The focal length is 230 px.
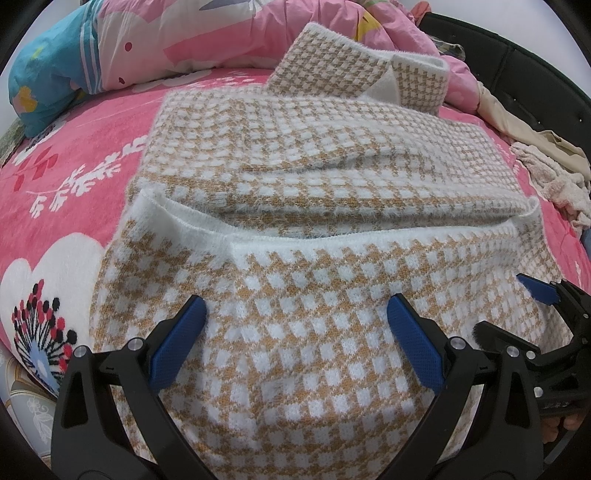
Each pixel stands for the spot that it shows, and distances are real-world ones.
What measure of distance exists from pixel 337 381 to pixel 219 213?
0.104 m

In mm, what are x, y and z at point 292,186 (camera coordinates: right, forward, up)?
(-2, 124, 27)

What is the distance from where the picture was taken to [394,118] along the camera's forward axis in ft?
0.642

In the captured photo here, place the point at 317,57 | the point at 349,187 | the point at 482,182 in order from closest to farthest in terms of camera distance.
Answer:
the point at 349,187 → the point at 482,182 → the point at 317,57

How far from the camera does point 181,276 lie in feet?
0.345

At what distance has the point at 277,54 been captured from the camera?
0.341 metres

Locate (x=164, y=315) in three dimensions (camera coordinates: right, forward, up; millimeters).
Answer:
(-66, 94, -39)

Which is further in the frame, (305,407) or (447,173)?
(447,173)

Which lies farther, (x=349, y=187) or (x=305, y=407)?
(x=349, y=187)

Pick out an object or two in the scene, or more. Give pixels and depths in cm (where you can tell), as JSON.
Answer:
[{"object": "white-edged band", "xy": [369, 240]}, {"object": "tan-and-white checked fuzzy sweater", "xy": [332, 236], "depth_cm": 12.1}]

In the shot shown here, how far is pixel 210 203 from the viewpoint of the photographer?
4.57 inches

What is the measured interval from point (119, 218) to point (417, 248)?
205mm

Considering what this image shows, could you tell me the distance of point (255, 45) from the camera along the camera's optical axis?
307 millimetres

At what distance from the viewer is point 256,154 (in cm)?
14.9

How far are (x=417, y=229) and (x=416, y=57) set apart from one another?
0.810 feet

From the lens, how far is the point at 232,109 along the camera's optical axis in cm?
15.8

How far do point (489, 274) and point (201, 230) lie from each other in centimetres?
19.1

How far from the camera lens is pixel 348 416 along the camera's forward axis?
0.077 meters
